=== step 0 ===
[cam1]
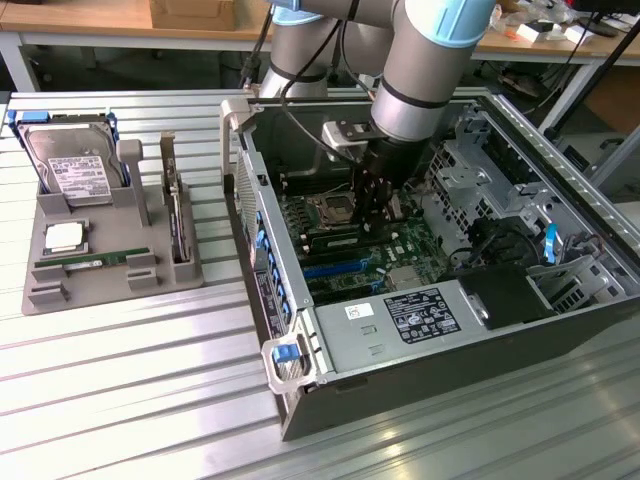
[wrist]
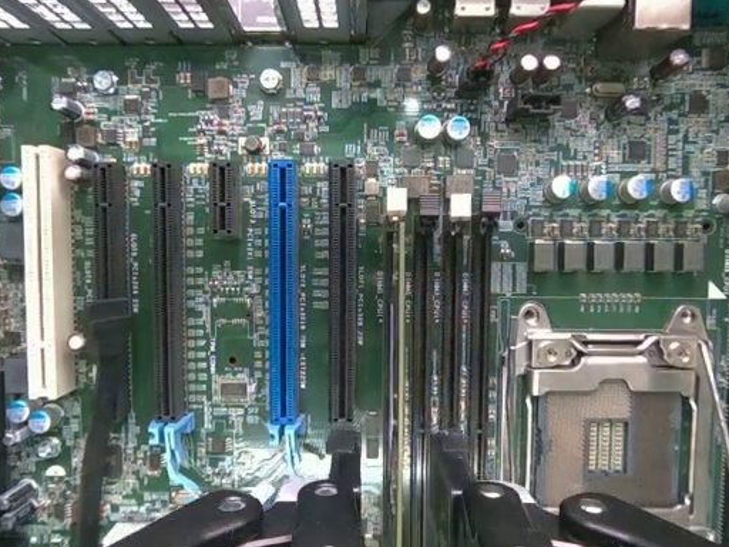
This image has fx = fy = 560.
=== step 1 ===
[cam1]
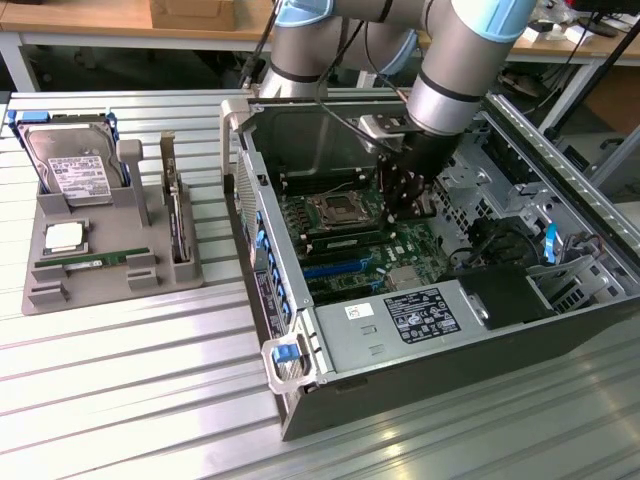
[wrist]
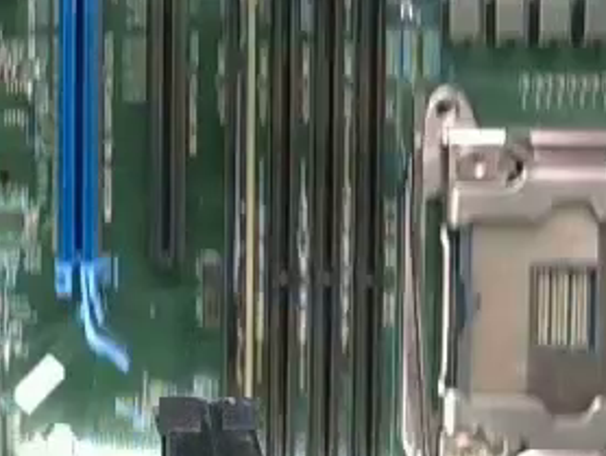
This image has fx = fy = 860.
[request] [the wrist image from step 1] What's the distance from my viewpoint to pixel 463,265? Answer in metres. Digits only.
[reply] 0.215
